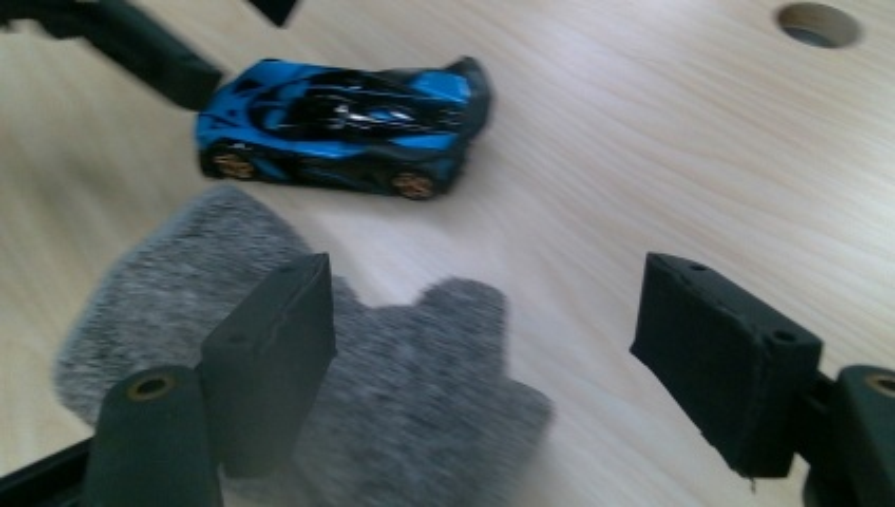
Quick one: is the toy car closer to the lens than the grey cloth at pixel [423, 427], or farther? farther
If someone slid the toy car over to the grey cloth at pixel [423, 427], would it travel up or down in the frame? down
